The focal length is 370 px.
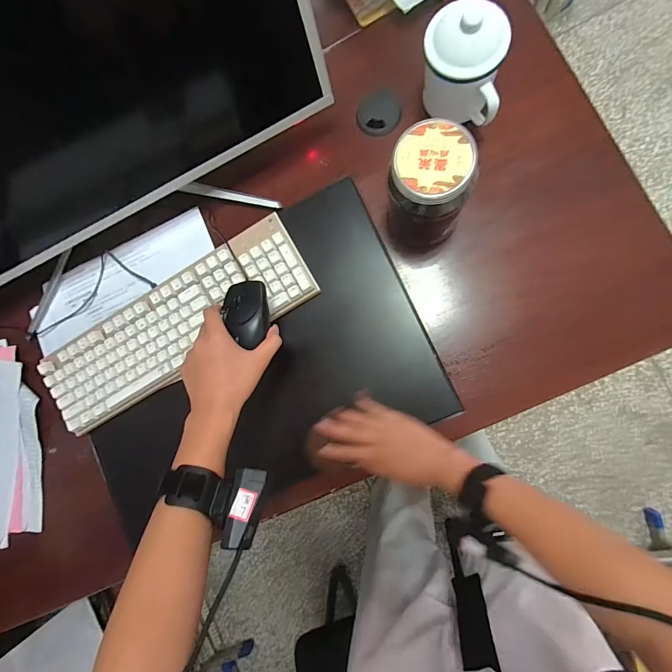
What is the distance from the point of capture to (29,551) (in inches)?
26.51

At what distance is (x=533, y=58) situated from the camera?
496 millimetres

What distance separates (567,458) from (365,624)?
958 mm

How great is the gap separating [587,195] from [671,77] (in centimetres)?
120.5

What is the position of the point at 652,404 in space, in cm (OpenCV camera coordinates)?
(98.5, 21.3, 114.4)

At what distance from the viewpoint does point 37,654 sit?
0.662 m

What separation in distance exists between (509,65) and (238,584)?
1564 millimetres

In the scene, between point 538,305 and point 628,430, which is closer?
point 538,305

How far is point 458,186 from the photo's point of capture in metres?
0.373

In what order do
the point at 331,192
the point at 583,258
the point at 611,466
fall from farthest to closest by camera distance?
the point at 611,466, the point at 331,192, the point at 583,258

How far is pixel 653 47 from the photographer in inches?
46.63

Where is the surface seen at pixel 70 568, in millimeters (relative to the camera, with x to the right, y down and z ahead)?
(-519, 455, 718)

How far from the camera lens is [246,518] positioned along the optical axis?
0.331 m

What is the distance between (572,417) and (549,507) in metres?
1.007

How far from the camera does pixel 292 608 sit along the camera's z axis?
1258mm

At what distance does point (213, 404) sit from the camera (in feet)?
1.221

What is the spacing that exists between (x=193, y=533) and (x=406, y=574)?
17.48 inches

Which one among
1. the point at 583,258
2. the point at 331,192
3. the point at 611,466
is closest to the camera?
the point at 583,258

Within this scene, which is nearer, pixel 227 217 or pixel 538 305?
pixel 538 305

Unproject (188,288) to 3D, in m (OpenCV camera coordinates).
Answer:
(-0.214, -0.069, 0.532)

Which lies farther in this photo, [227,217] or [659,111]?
[659,111]

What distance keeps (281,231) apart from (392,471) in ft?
1.185

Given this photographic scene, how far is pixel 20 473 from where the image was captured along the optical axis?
575 millimetres
